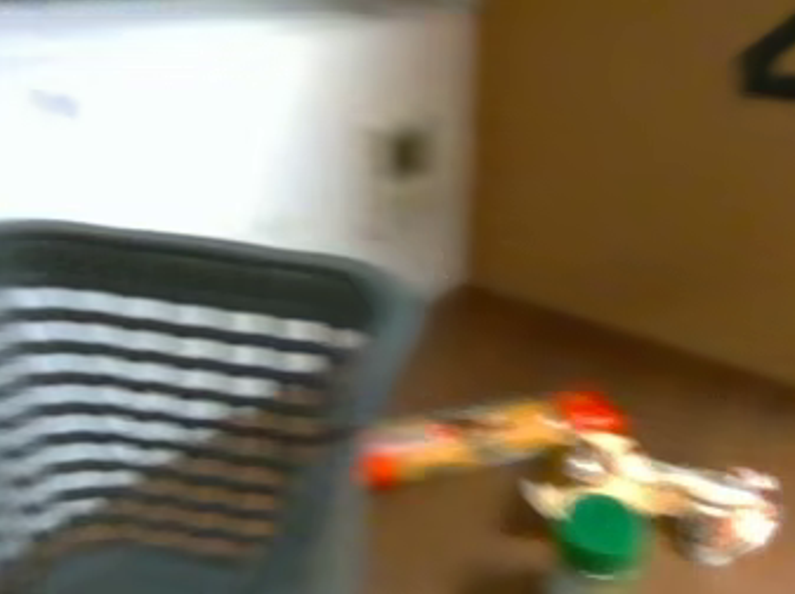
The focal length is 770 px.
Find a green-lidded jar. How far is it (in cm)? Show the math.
Pixel: (602, 531)
Endpoints: (559, 554), (639, 573)
Apparent size = √((639 - 559)² + (573 - 554)²) = 82 px
Physical size ≈ 6.0 cm
Depth = focal length × physical size / apparent size = 770 × 6.0 / 82 = 56.3 cm
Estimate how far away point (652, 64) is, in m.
0.878
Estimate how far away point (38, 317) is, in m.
0.488
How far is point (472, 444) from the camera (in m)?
0.734
